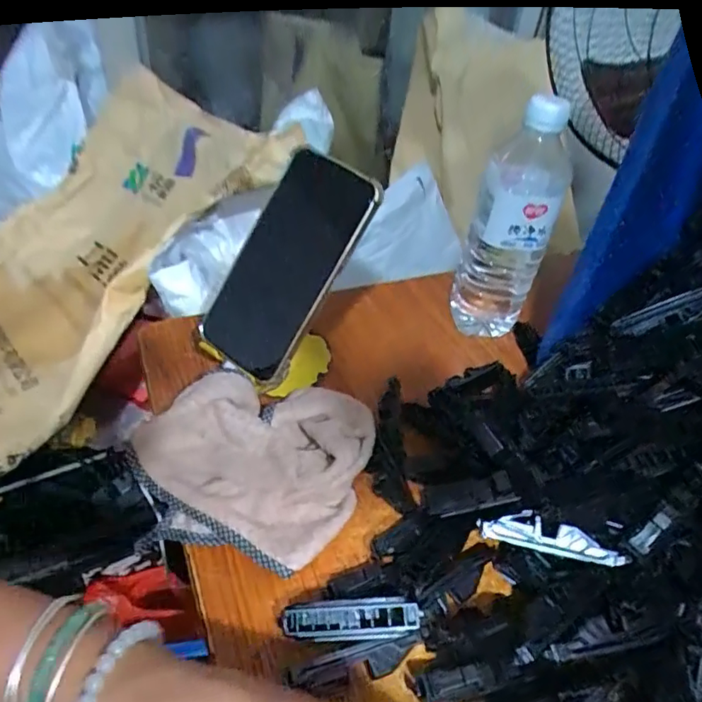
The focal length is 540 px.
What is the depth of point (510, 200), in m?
0.450
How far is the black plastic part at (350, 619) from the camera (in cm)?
30.2
